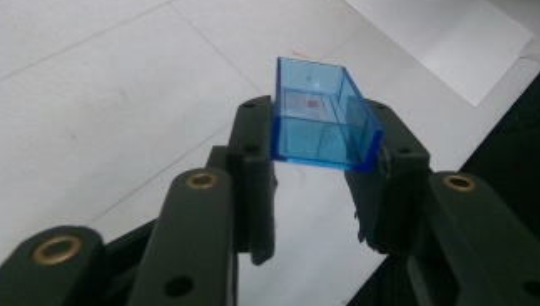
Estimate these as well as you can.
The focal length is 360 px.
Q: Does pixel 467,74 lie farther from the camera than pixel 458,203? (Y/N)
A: Y
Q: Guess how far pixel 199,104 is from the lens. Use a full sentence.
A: Looking through the camera, pixel 199,104 is about 0.201 metres away.
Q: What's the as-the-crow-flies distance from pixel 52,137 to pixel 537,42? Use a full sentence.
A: Between pixel 52,137 and pixel 537,42, the distance is 0.341 metres.
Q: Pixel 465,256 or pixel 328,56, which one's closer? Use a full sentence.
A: Between pixel 328,56 and pixel 465,256, the lens is nearest to pixel 465,256.
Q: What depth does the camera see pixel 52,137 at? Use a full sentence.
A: The estimated depth of pixel 52,137 from the camera is 0.178 metres.
